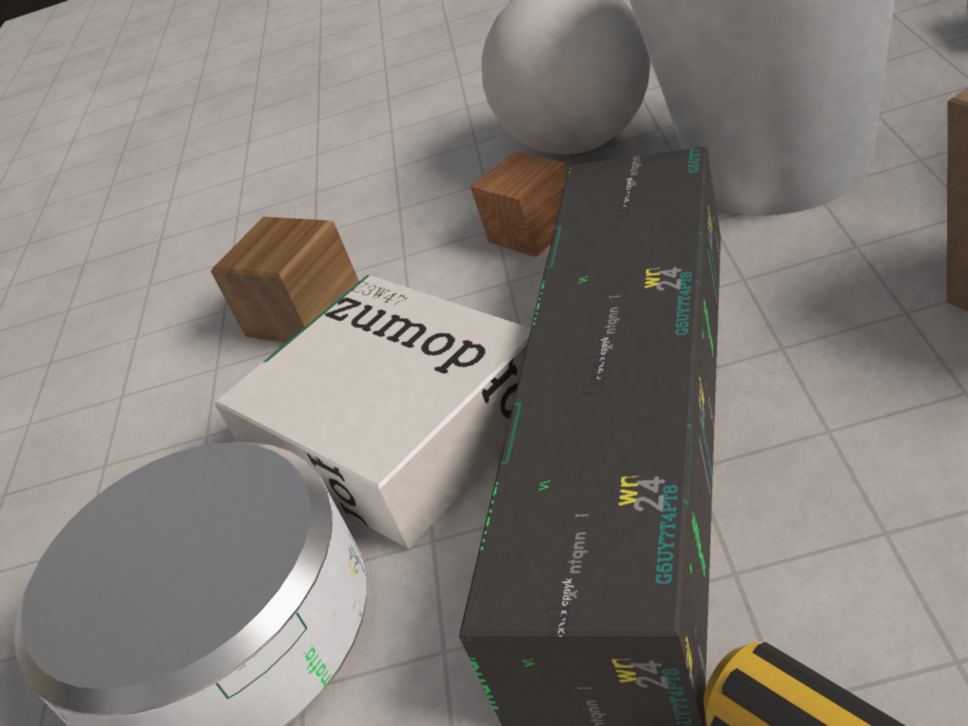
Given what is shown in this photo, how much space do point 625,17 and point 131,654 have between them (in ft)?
0.93

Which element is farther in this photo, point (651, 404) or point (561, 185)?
point (561, 185)

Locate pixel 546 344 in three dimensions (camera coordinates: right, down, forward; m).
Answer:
(0.017, -0.005, 0.283)

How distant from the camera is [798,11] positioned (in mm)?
305

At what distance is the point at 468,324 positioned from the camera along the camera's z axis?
31.8 cm

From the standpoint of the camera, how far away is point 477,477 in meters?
0.30

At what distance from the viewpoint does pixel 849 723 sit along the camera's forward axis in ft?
0.65

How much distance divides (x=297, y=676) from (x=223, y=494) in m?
0.05

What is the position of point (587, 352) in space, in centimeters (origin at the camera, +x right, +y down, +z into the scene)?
(2.7, -0.3, 27.6)

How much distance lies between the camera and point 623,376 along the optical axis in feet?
0.87

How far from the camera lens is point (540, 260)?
1.248 ft

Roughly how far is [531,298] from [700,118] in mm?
82

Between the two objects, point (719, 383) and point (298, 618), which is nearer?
point (298, 618)

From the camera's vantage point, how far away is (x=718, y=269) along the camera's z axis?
13.45 inches

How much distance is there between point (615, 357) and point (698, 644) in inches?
3.01

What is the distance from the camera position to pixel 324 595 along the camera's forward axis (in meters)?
0.25

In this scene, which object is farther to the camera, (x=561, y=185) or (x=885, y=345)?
(x=561, y=185)
